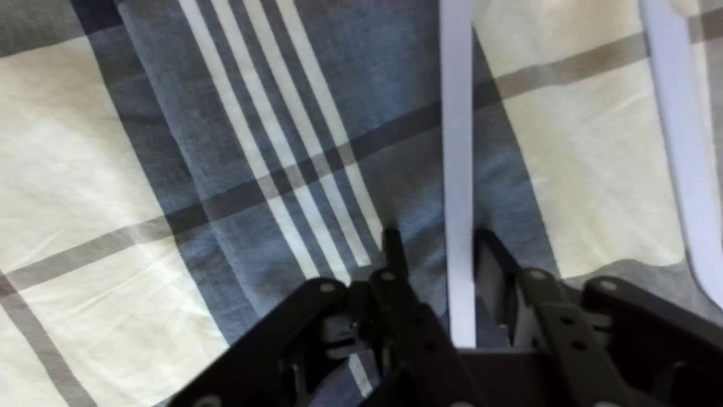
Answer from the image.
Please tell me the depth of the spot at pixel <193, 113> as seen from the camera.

155 mm

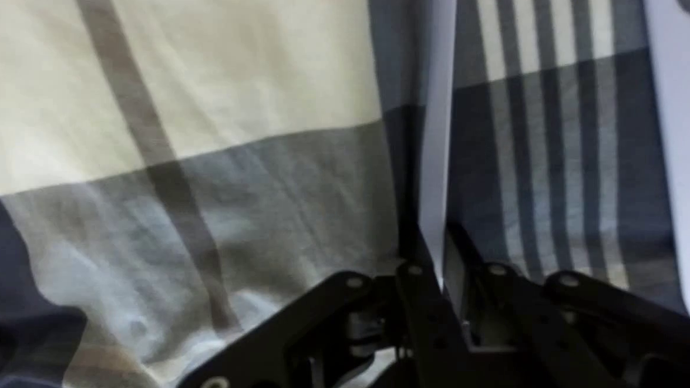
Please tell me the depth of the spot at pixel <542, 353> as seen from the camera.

85 mm

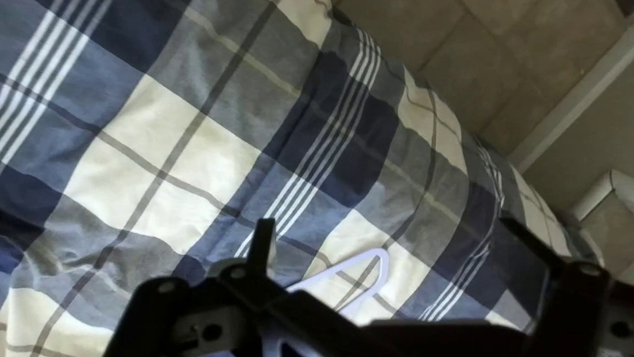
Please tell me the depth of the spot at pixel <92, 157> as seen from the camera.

413 mm

